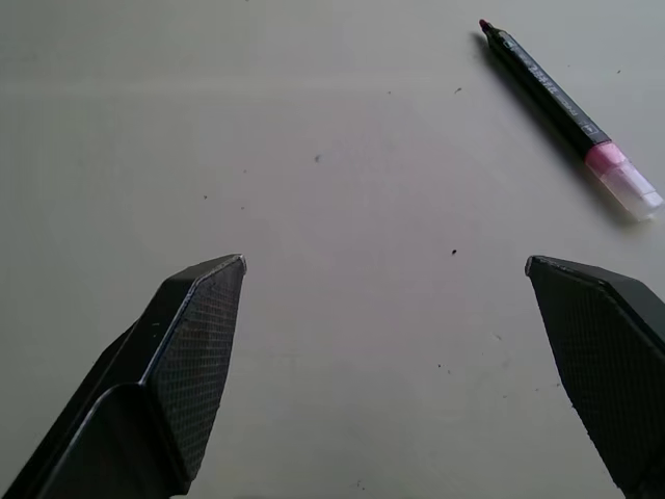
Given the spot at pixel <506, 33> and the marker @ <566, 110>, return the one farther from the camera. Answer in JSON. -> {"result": "spot at pixel <506, 33>"}
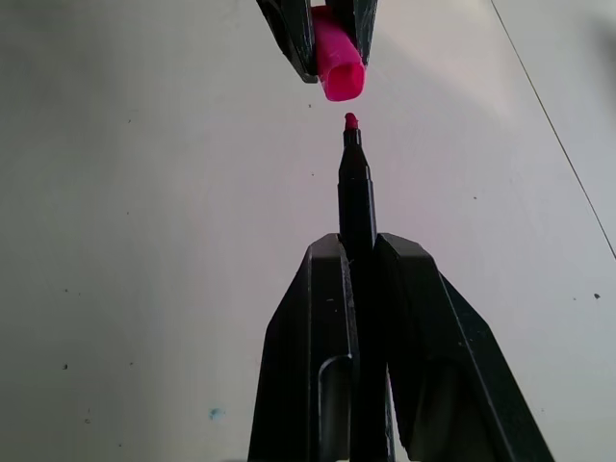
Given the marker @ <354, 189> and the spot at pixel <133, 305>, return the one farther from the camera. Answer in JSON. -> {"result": "spot at pixel <133, 305>"}
